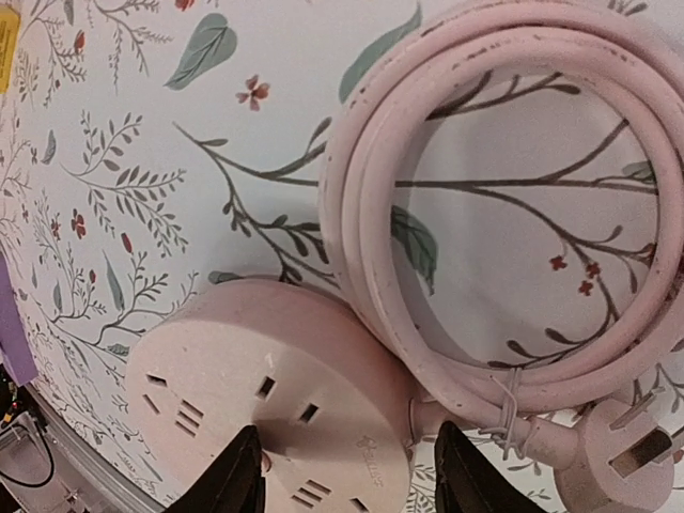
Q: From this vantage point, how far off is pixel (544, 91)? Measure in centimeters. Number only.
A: 7.0
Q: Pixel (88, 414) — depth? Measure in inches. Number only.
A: 10.1
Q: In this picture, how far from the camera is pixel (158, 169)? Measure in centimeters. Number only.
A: 12.1
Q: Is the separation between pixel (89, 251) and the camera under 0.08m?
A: no
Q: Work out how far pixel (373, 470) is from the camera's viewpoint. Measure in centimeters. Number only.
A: 8.6
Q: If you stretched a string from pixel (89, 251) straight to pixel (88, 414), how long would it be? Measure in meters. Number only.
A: 0.203
